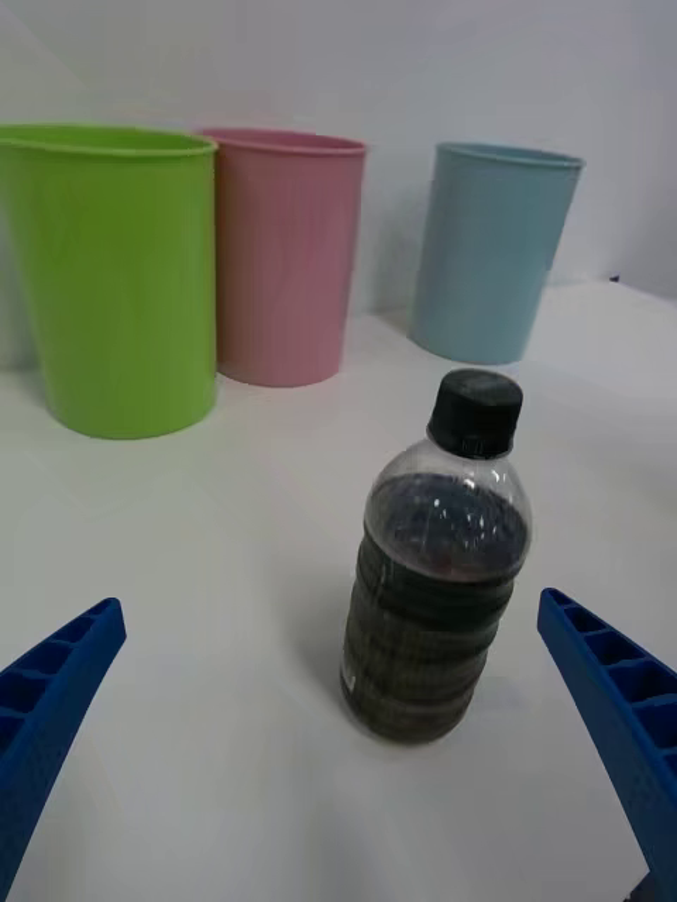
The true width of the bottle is 6.4 cm.
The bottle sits 20.5 cm from the camera.
